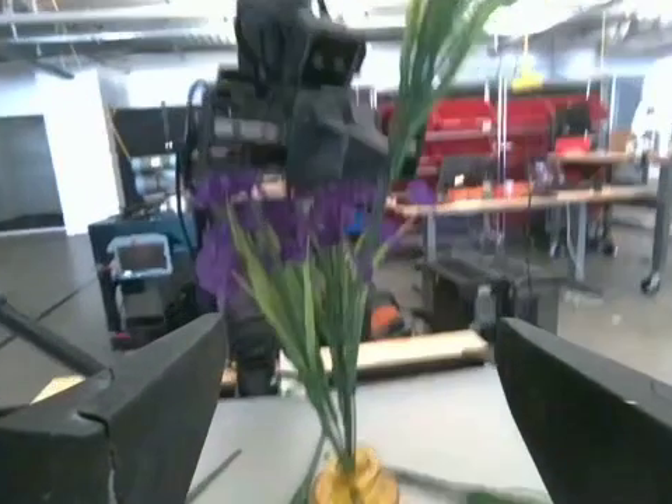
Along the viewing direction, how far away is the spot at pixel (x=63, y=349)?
About 55.8 centimetres from the camera.
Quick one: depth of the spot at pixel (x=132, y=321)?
265.9 centimetres, roughly.
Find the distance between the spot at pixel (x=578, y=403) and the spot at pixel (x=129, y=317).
Straight line: 288.8 centimetres.
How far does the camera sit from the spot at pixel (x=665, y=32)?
Maybe 438.1 centimetres.
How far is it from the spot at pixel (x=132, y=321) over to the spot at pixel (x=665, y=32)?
It comes to 530.3 centimetres.
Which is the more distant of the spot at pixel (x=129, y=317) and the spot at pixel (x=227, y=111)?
It would be the spot at pixel (x=129, y=317).
